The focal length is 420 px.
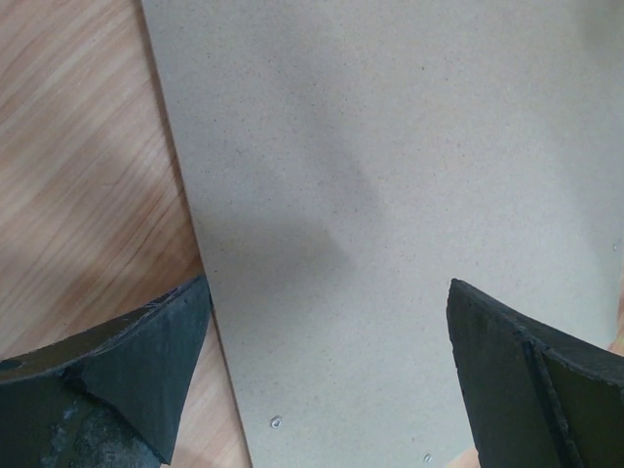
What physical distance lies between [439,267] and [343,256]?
2.37 inches

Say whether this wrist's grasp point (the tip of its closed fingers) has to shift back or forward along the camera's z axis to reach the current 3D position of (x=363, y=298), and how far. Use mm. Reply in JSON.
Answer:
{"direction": "forward", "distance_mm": 40}

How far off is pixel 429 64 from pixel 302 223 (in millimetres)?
91

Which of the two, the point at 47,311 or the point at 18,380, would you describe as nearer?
the point at 18,380

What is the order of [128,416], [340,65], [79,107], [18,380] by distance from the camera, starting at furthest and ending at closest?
1. [340,65]
2. [79,107]
3. [128,416]
4. [18,380]

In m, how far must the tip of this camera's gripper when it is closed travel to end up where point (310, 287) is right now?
0.03

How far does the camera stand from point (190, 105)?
138 millimetres

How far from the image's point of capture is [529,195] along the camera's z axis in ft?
0.78

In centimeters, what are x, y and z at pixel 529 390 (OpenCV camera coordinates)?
(4.6, 3.3, 8.6)

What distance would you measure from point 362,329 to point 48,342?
0.397 feet

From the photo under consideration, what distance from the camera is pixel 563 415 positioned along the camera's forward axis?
0.07 m

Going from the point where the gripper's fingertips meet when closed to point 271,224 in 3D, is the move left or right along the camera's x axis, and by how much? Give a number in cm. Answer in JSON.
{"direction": "left", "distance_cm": 2.0}

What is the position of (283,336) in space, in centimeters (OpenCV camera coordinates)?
(-1.1, 4.2, 17.2)

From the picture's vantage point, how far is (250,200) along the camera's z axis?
0.505 ft

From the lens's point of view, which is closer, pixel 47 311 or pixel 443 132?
pixel 47 311

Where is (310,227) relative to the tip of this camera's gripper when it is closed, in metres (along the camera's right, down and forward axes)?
(-0.005, -0.021, 0.020)

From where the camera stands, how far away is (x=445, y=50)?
186 mm

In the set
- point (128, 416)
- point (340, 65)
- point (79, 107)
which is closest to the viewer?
point (128, 416)

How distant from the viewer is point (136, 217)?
5.41 inches

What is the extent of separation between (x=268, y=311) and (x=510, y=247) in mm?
151

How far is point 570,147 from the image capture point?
25.2 cm

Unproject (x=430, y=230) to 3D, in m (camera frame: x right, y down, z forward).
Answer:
(0.058, -0.002, 0.203)

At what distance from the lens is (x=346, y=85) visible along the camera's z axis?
164 millimetres

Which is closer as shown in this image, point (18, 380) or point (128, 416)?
point (18, 380)

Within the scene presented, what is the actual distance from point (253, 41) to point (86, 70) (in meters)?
0.05

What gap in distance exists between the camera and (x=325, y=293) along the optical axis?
17.9cm
